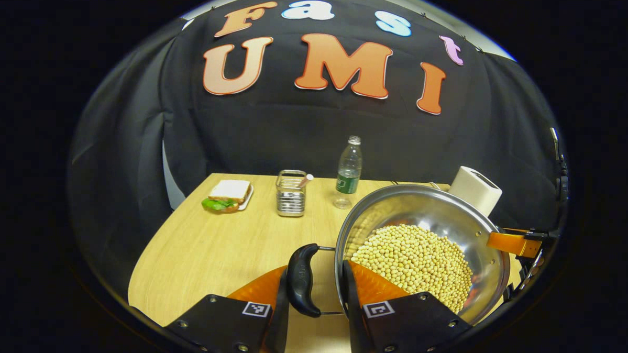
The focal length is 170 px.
Looking from the camera, how much further away is the surface at (297, 76) than the wood-grain tabletop located at (227, 244)? Write numbers in words. Two hundred eleven millimetres.
Looking from the camera, how much further away is the surface at (211, 185) than the surface at (372, 305)? Write numbers in words. Four hundred sixty millimetres.
Looking from the camera, how much further away is the surface at (264, 150) than the surface at (307, 71)? Write numbers in words. One hundred eighty millimetres.
Looking from the camera, how much further away is the surface at (375, 113) than the surface at (301, 240)? Write numbers in words. Two hundred twenty-three millimetres.
What's the spatial distance between the wood-grain tabletop located at (227, 244) and the surface at (301, 240)? Write numbers in words. One hundred seventy-two millimetres.
